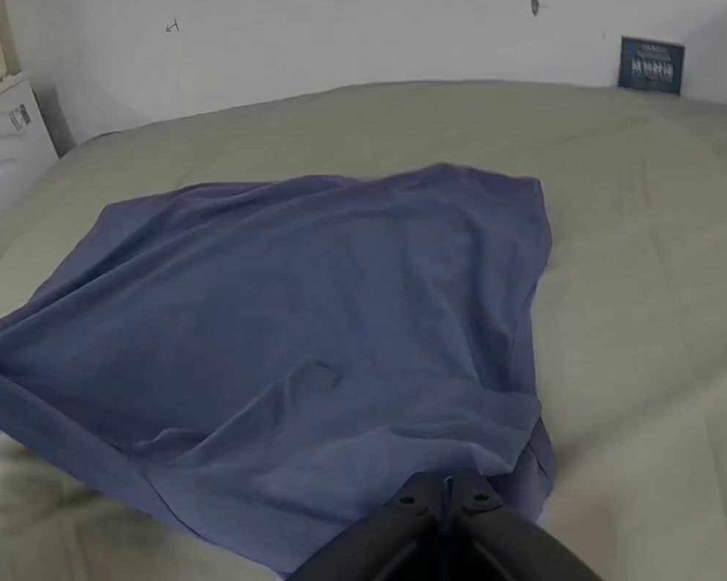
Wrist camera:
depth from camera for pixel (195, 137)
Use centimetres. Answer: Around 84.3 centimetres.
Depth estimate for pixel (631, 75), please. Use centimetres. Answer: Around 79.2 centimetres.
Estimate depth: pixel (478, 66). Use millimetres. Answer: Around 901 millimetres.
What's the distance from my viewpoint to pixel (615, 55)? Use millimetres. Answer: Around 779 millimetres.
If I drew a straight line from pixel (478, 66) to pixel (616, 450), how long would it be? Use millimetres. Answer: Around 963 millimetres.
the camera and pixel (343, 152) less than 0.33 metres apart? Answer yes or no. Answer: No.
